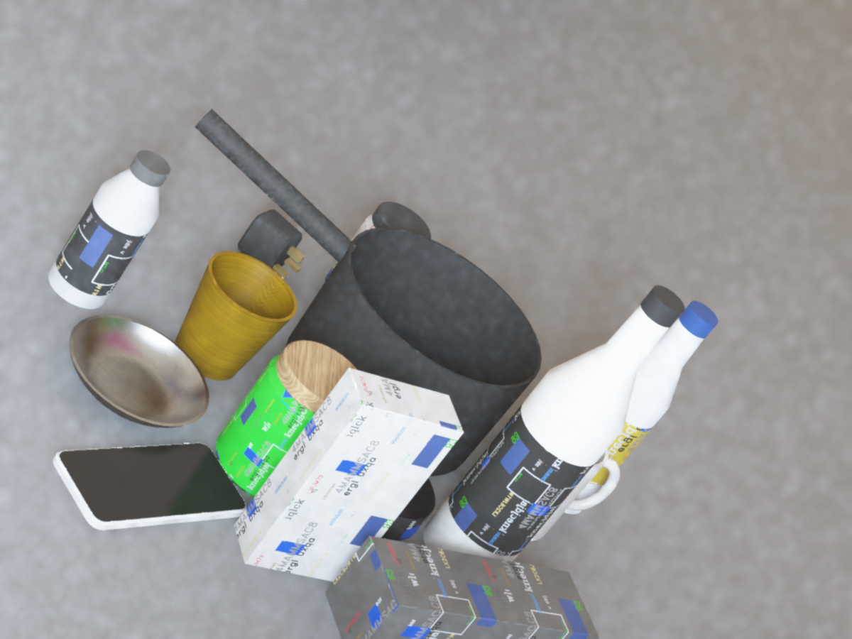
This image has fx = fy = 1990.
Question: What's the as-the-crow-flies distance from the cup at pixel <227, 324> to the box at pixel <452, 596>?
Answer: Approx. 0.30 m

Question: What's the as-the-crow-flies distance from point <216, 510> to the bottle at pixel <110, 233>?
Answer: Approx. 0.25 m

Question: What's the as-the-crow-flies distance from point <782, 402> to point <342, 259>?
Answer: Approx. 0.73 m

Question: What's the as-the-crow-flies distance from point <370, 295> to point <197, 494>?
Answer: Approx. 0.37 m

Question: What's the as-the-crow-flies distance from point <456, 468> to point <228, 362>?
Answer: Approx. 0.24 m

